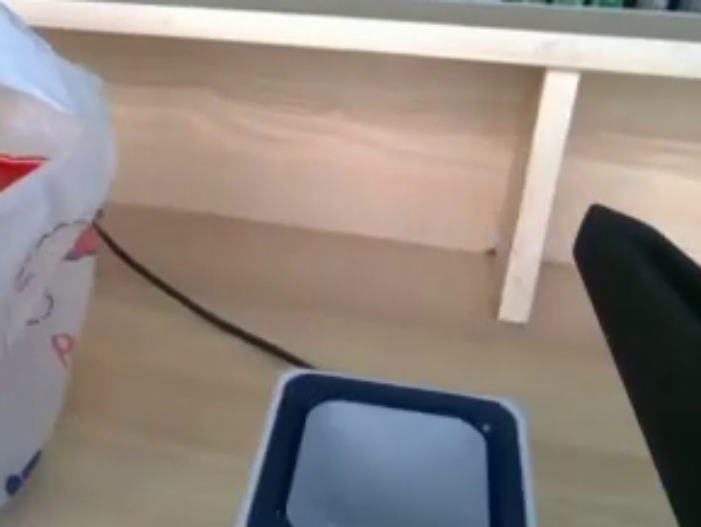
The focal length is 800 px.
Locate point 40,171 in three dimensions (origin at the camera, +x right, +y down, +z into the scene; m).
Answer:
(-0.111, -0.033, 0.271)

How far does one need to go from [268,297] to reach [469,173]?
0.449 ft

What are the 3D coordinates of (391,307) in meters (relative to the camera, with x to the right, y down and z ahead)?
(0.019, 0.023, 0.406)

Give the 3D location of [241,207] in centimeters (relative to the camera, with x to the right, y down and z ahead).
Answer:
(-6.9, -3.4, 49.1)

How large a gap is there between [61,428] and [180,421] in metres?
0.046

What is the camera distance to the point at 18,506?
25.0 cm

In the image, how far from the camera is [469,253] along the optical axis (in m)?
0.474

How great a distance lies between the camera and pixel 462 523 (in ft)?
0.601

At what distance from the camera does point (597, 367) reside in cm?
36.9

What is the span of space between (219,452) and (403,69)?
0.241 m

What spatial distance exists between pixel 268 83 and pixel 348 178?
7.2 centimetres

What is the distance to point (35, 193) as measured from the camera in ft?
0.877

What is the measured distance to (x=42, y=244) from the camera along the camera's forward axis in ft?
0.918

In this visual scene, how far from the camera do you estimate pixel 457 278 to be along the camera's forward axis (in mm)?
442

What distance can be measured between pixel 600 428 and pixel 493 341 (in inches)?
2.73

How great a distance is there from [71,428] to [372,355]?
139mm

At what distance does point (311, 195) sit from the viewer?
48.0 centimetres

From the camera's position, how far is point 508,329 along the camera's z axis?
0.396 metres
